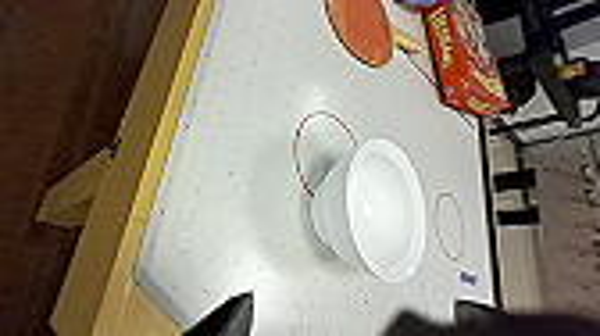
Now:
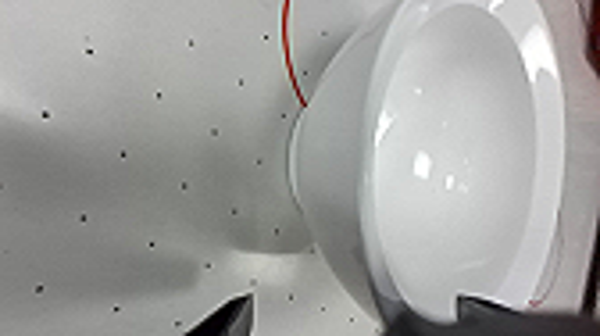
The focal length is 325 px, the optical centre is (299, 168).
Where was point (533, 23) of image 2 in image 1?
[392, 145]
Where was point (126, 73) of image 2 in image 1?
[257, 207]
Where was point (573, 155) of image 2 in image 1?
[452, 162]
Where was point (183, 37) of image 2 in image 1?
[269, 186]
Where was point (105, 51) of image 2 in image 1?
[250, 202]
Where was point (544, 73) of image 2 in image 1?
[403, 158]
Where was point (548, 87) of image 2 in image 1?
[406, 163]
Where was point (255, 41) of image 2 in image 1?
[290, 176]
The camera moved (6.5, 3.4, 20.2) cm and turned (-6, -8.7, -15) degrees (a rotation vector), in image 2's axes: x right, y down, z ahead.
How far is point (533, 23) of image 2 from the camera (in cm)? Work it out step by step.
Match in image 1: (392, 145)
Lens distortion: small
With the camera's turn undone = (392, 145) rotated by (6, 8.7, 15) degrees = (457, 142)
Disparity in y = 142 - 23 = 119 px
Pixels from centre = 142 - 168 = -26 px
Depth = (focal length × move down - pixels from centre × move ahead) / disparity = (325 × 3.4 - (-26) × 20.2) / 119 = (1105 - (-525.2)) / 119 = 1630.2 / 119 = 13.7 cm
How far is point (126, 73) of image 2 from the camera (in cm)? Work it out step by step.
Match in image 1: (257, 207)
Lens distortion: small
With the camera's turn undone = (257, 207) rotated by (6, 8.7, 15) degrees = (302, 167)
Disparity in x = 302 - 126 = 176 px
Pixels from centre = 302 - 299 = 3 px
Depth = (focal length × move right - pixels from centre × move ahead) / disparity = (325 × 6.5 - 3 × 20.2) / 176 = (2112.5 - 60.6) / 176 = 2051.9 / 176 = 11.7 cm
